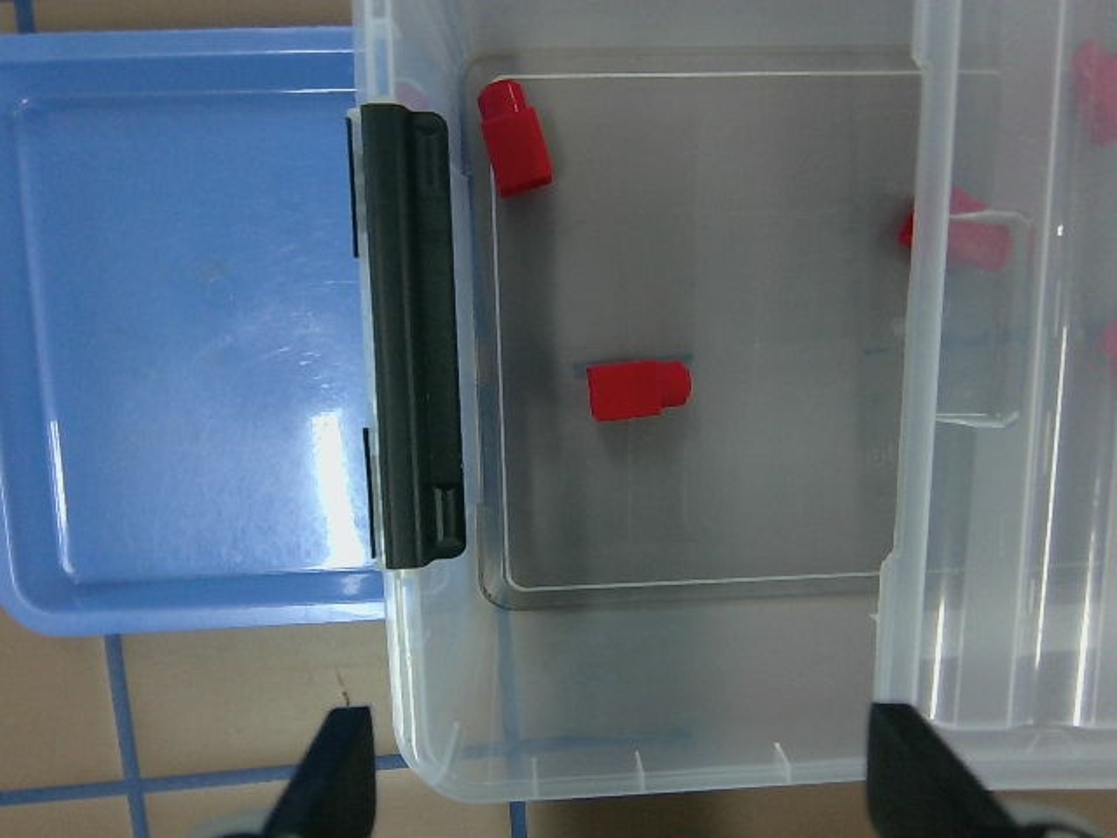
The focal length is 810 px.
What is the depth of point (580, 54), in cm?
46.8
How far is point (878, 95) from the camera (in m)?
0.48
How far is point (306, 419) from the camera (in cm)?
48.5
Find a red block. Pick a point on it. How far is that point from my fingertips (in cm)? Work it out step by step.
Where the fingertips would meet: pixel (625, 712), depth ≈ 16.0 cm
Red block: pixel (517, 152), depth ≈ 44.1 cm
Ahead = object depth - fingertip depth = 44.1 - 16.0 = 28.1 cm
Right of the fingertips ≈ -3.8 cm
Down from the fingertips ≈ -20.3 cm
Straight-line distance = sqrt(ahead^2 + right^2 + down^2) = sqrt(28.1^2 + (-3.8)^2 + (-20.3)^2) = 34.9 cm
